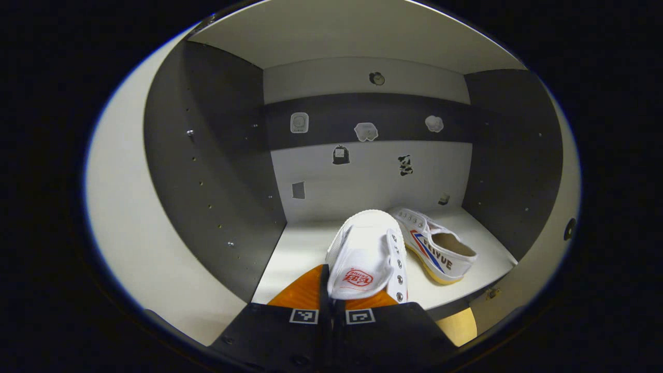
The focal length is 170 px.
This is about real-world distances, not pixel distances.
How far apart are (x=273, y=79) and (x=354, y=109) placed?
0.192m

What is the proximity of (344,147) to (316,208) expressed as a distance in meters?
0.168

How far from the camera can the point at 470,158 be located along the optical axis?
11.94 inches

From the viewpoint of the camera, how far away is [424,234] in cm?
21.9

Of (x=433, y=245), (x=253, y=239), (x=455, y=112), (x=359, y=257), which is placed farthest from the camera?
(x=455, y=112)

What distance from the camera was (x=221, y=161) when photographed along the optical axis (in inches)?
6.78

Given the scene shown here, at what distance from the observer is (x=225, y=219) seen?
17.1 centimetres

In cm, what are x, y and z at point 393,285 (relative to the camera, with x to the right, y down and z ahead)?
(4.7, 8.2, 9.7)

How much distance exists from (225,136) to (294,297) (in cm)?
21.5

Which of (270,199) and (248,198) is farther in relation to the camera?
(270,199)

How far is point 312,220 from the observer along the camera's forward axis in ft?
1.302

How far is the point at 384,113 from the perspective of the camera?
0.946ft

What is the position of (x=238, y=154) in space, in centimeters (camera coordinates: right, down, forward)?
(-13.5, -5.7, 21.1)

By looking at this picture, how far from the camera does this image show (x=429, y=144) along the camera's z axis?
12.03 inches

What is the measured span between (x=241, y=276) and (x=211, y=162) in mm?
173

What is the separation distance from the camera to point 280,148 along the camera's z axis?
0.326m

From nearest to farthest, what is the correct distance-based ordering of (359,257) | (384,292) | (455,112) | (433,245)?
1. (384,292)
2. (359,257)
3. (433,245)
4. (455,112)

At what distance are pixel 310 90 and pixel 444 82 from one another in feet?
1.037

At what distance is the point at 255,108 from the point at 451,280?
455 mm

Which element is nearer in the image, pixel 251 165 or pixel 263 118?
pixel 251 165

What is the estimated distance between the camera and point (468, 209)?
322 millimetres

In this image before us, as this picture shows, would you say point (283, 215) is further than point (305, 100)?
Yes

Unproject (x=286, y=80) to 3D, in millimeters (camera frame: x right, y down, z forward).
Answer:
(-92, -254, 266)
